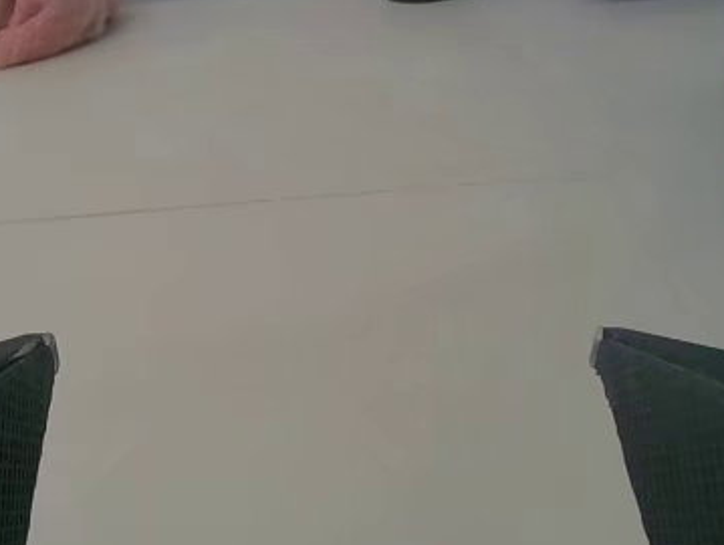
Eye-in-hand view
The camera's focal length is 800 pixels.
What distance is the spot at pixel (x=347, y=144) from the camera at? 37.5 cm.
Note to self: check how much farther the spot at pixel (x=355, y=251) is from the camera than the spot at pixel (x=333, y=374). 6.0 cm.
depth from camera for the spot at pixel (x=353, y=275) 27.7 cm.
